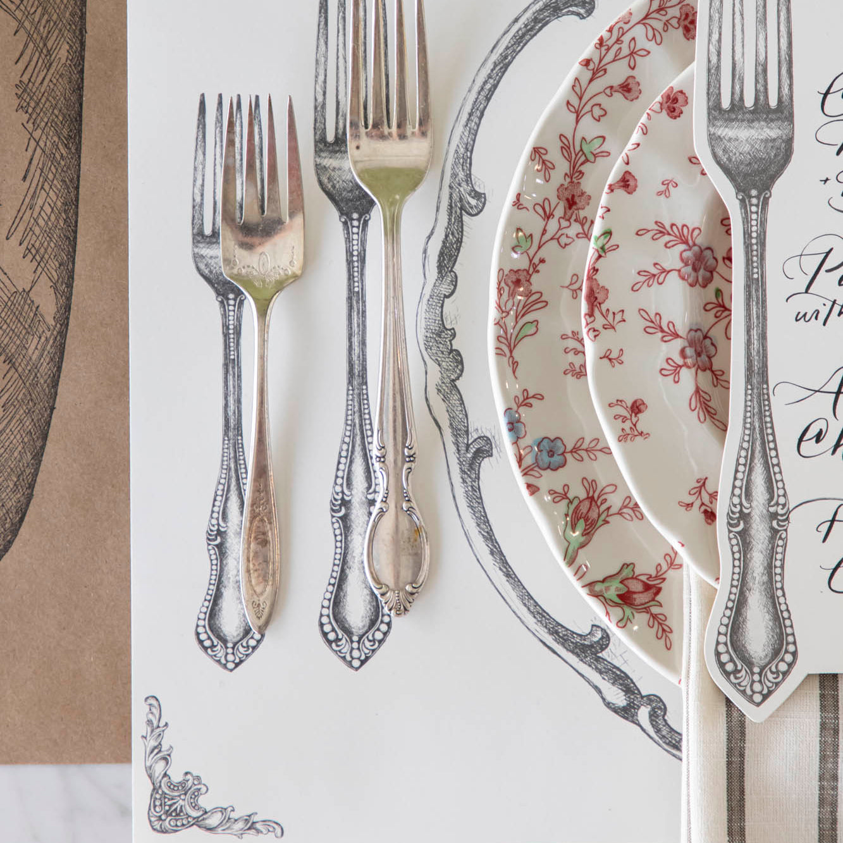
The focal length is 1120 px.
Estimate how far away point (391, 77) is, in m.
0.39
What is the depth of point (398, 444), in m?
0.38
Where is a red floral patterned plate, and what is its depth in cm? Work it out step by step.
Location: (663, 324)
Edge pixels: (658, 100), (709, 581)
Size in the image = √((709 − 658)² + (581 − 100)²) = 484 px
Real size ≈ 14.4 cm
Distance from the camera = focal length × real size / size in the image = 1120 × 14.4 / 484 = 33.3 cm
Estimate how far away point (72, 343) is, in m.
0.47
